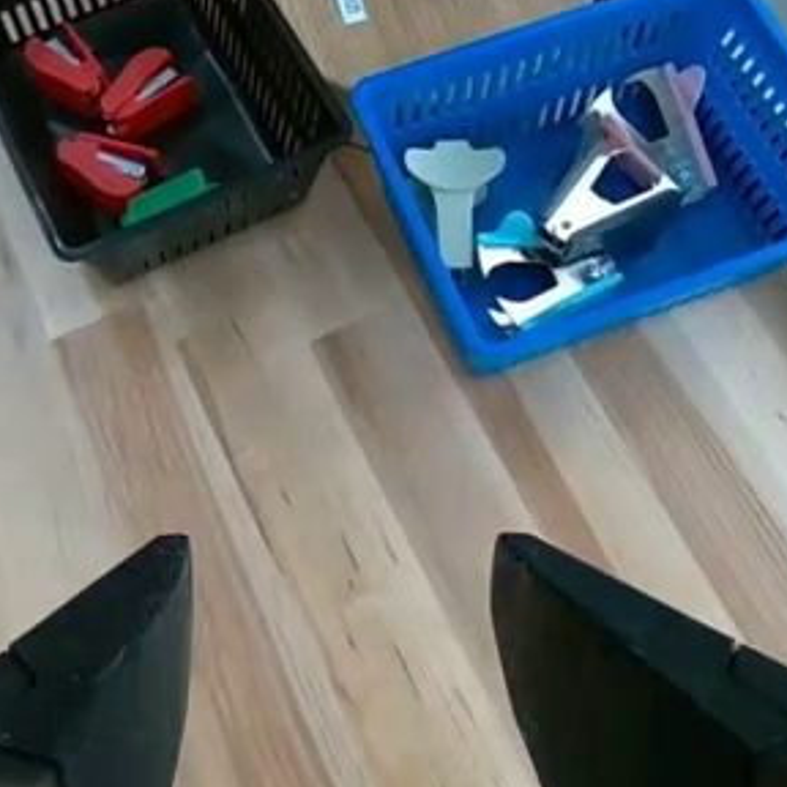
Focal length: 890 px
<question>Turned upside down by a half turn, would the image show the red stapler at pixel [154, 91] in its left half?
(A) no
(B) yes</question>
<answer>(A) no</answer>
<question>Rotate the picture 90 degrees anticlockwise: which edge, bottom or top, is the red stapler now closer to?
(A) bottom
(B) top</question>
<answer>(A) bottom</answer>
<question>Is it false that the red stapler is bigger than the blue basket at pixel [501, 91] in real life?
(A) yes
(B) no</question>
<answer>(A) yes</answer>
